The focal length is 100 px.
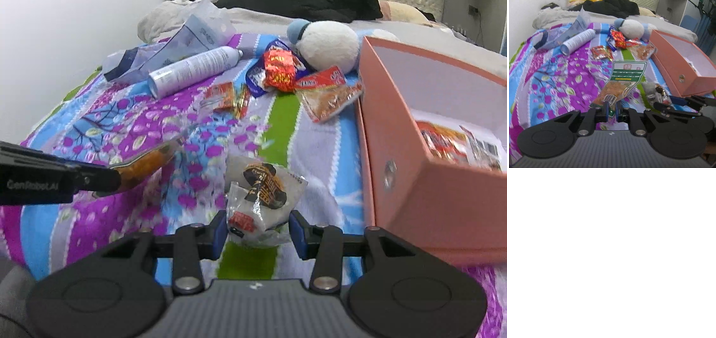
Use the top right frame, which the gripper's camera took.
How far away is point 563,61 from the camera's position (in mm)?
318

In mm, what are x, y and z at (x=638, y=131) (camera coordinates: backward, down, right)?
(-60, 36, 18)

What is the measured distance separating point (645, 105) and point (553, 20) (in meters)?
0.84

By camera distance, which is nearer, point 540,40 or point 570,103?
point 570,103

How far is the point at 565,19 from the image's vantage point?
0.54m

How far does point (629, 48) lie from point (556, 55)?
12.80 inches

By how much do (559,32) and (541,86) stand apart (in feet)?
1.15

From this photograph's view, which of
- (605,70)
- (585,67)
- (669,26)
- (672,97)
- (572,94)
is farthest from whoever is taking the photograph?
(669,26)

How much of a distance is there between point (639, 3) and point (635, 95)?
2026mm

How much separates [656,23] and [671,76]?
696 mm

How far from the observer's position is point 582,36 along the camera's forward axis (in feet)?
1.28

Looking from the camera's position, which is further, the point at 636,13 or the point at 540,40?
the point at 636,13

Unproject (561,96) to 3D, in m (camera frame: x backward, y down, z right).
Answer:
(-0.231, 0.041, -0.134)

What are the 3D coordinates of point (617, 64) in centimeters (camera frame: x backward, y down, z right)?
(-17.4, -3.1, 0.9)

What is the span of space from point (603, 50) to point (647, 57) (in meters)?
0.19

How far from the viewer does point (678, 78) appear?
0.25m

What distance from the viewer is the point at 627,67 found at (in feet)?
0.57

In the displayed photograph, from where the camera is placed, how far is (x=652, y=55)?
397 millimetres

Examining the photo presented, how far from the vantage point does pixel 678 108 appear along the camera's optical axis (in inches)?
9.51

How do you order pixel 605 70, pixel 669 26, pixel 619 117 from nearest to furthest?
pixel 619 117 → pixel 605 70 → pixel 669 26

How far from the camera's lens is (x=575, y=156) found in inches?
1.44

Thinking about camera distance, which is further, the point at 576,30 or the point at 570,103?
the point at 576,30

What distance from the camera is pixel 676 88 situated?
0.853ft
